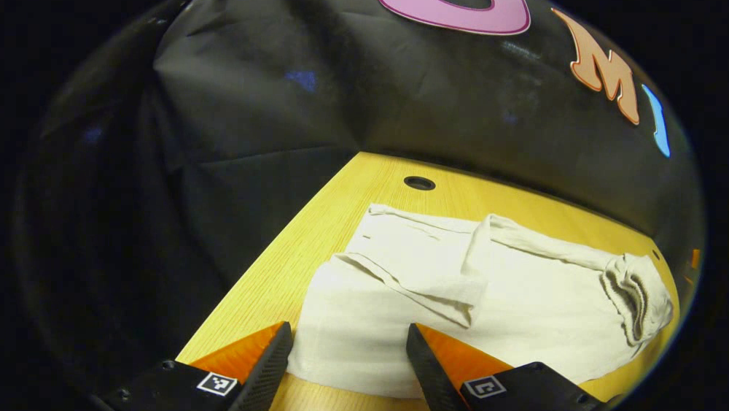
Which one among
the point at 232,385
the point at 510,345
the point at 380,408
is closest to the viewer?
the point at 232,385

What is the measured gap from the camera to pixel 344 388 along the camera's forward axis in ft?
0.295

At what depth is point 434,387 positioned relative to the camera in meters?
0.067

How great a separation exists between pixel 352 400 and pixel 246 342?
7.0 cm

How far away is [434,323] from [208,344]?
151mm

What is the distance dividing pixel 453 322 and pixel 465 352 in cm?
5.1

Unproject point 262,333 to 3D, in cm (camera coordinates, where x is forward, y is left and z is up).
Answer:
(9.5, 5.3, -7.3)

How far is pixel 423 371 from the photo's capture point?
0.274 feet

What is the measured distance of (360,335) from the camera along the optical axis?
0.386 ft

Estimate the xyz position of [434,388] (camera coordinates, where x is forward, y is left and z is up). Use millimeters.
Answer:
(67, -32, -86)

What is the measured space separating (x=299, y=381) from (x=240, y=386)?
0.059m

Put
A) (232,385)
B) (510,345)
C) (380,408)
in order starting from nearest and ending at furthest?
(232,385) < (380,408) < (510,345)

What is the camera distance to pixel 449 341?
0.093 m

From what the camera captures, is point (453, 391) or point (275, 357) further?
point (275, 357)

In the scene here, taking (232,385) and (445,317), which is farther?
(445,317)

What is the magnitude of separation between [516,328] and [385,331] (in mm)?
102

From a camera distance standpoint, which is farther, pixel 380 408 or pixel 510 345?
pixel 510 345

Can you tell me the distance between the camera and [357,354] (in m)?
0.110

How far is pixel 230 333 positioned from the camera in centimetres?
11.0

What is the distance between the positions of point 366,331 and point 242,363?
7.7 centimetres

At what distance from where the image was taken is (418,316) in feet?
0.435

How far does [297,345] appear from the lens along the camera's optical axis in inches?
4.25

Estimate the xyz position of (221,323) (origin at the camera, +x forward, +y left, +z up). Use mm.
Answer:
(115, 96, -87)
